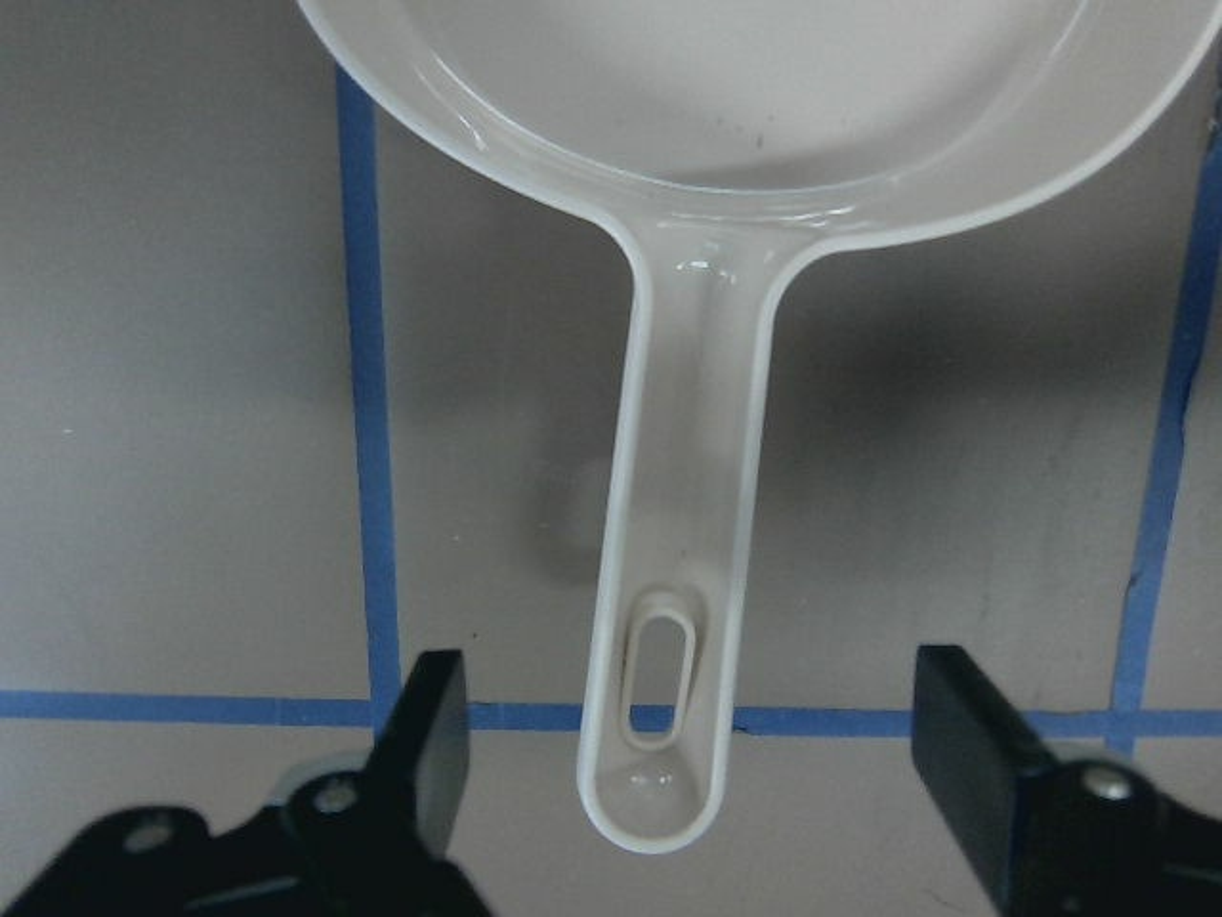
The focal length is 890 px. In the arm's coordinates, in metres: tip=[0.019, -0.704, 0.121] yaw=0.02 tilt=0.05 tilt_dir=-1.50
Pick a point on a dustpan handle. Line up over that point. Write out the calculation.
Dustpan handle: pixel (669, 574)
Spot straight below the gripper: (682, 586)
Error right in the picture: about -0.003 m
Error up in the picture: about 0.002 m
Picture right, in the arm's axes = (cos(yaw), sin(yaw)) = (cos(0.02), sin(0.02)) = (1.000, 0.020)
Picture up, in the arm's axes = (-sin(yaw), cos(yaw)) = (-0.020, 1.000)
Move = error right * picture right + error up * picture up = -0.003 * (1.000, 0.020) + 0.002 * (-0.020, 1.000) = (-0.003, 0.002) m
New position = tip + move = (0.019, -0.704) + (-0.003, 0.002) = (0.016, -0.702) m
Distance to move = sqrt((-0.003)^2 + 0.002^2) = 0.004 m
Lined up before moving (within 0.02 m)? 0.004 < 0.02, so yes
